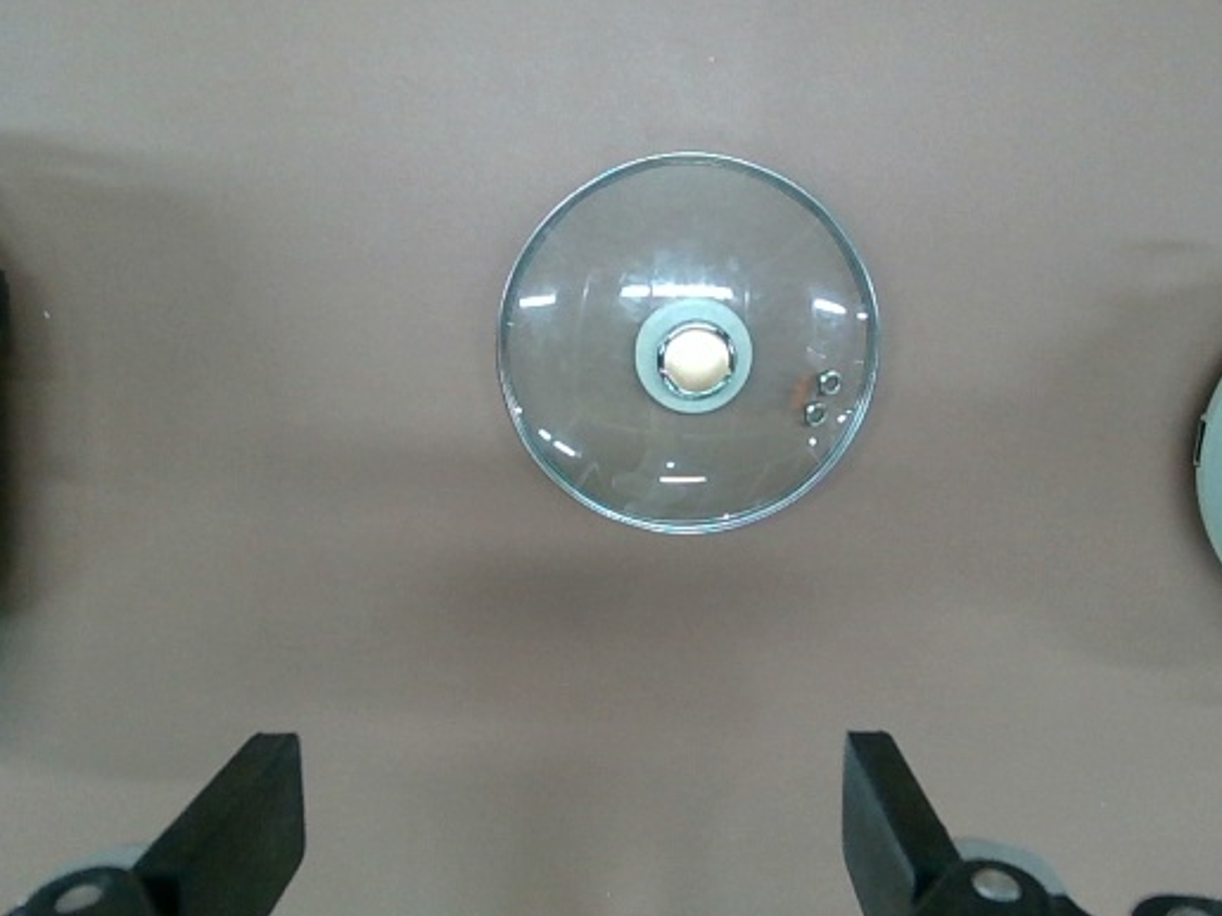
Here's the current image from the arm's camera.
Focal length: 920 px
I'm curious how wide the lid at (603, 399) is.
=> Close to 240 mm.
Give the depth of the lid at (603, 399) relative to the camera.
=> 584 mm, roughly.
